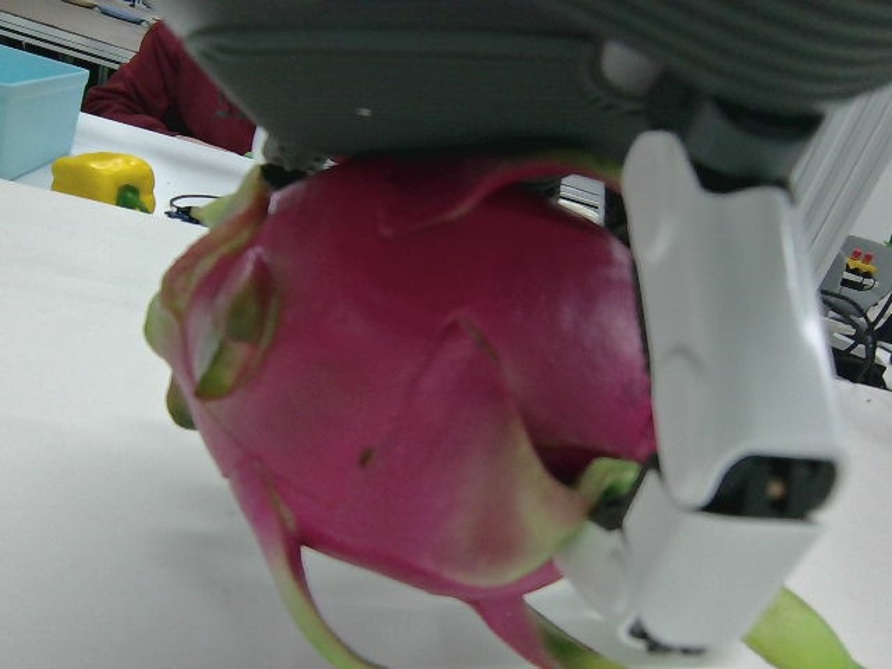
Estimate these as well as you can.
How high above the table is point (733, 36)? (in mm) around 170mm
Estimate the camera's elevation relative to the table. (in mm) around 159mm
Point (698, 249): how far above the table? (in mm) around 150mm
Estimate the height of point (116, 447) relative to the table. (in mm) around 0mm
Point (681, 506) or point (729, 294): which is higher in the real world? point (729, 294)
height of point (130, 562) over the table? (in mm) around 0mm
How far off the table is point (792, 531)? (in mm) around 125mm
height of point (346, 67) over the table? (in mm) around 155mm
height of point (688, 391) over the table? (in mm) around 136mm
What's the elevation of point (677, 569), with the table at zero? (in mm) around 115mm
